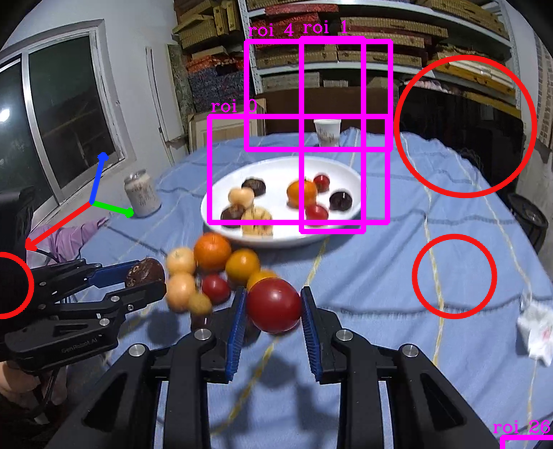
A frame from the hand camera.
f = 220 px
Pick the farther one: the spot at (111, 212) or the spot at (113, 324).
My answer is the spot at (111, 212).
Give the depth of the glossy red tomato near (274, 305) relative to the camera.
Somewhere near 10.8cm.
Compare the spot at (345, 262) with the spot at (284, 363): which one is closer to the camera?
The spot at (284, 363) is nearer the lens.
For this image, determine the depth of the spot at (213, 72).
137.9cm from the camera.
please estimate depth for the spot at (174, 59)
125.6cm from the camera.
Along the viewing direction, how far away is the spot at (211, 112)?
Somewhere near 148.4cm.
